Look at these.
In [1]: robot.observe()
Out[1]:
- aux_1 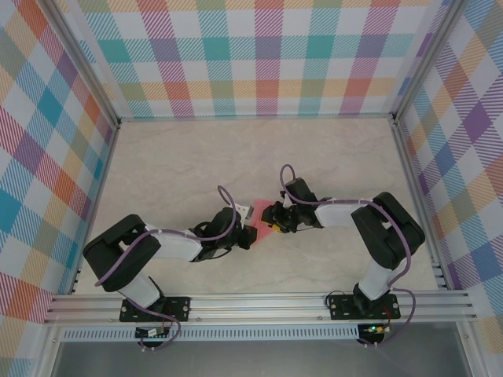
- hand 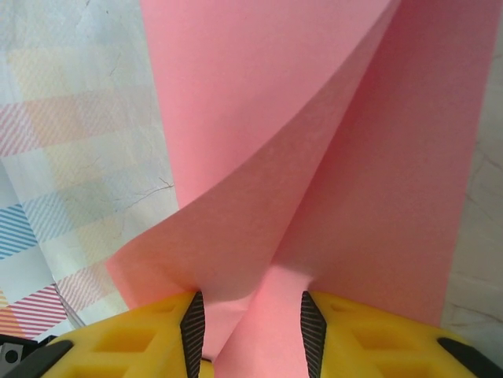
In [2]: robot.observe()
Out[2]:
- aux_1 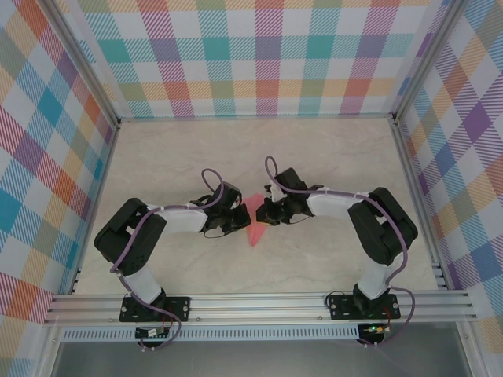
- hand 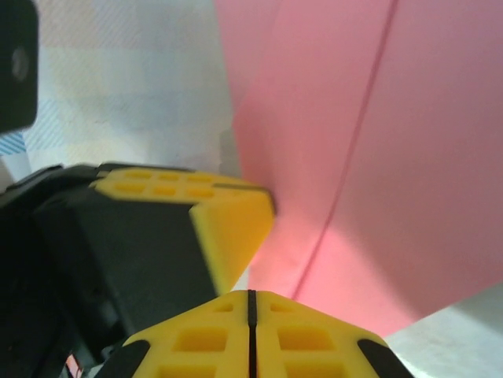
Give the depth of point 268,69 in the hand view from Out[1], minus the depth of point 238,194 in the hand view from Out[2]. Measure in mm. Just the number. -40
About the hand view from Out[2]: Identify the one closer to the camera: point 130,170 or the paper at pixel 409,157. paper at pixel 409,157
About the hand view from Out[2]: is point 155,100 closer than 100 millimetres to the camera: no
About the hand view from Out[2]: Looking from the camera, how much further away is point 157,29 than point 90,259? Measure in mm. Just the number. 57
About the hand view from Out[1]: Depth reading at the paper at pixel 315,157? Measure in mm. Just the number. 72
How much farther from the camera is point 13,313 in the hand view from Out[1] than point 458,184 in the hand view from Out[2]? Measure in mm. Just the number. 493
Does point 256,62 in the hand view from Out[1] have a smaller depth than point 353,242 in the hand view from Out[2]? yes
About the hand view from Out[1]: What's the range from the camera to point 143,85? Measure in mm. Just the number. 115
